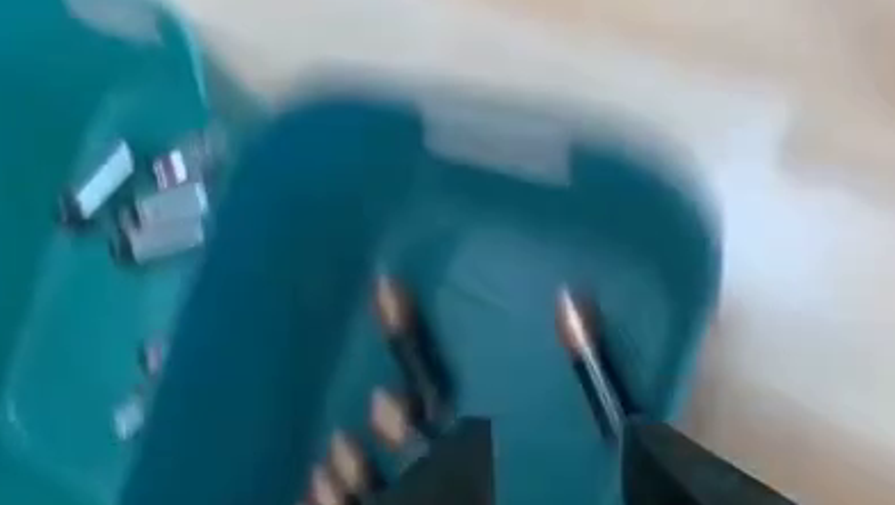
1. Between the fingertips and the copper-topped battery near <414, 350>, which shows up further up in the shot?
The copper-topped battery near <414, 350> is further up in the shot.
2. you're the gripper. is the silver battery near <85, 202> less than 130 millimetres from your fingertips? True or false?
false
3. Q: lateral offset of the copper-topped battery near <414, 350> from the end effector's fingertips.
Lining my fingers up with the copper-topped battery near <414, 350> takes a sideways move of 35 millimetres left.
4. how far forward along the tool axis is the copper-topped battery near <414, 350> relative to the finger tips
In the pointing direction, the distance still to close between the jaws and the copper-topped battery near <414, 350> is 152 millimetres.
